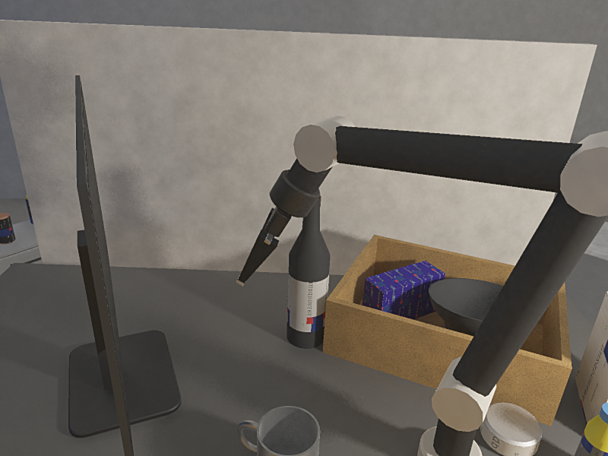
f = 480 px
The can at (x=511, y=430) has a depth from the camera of 72.7 centimeters.
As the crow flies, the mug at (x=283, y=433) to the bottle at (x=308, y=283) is 25.7 centimeters.
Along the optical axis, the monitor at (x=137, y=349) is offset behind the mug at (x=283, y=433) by 18.2 centimeters.
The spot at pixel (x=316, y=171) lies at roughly 67.2 centimeters from the camera.
